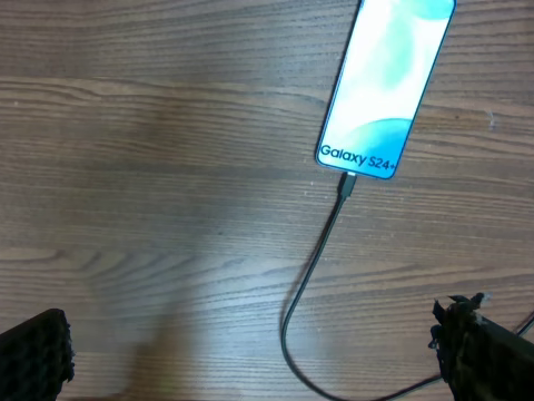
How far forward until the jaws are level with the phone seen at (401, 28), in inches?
~10.1 in
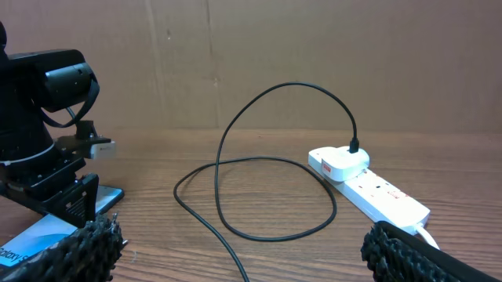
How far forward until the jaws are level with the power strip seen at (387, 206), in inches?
~7.6 in
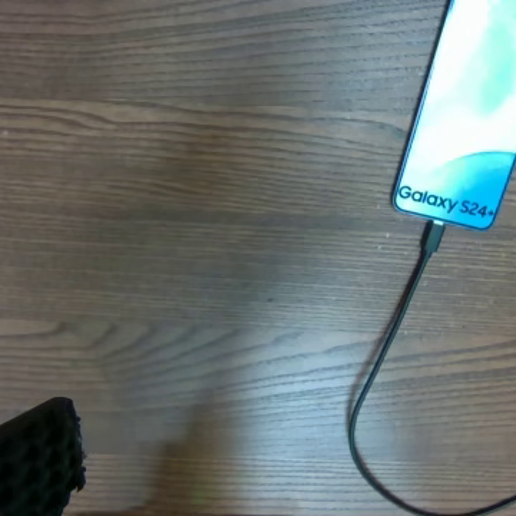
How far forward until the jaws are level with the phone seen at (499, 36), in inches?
~10.1 in
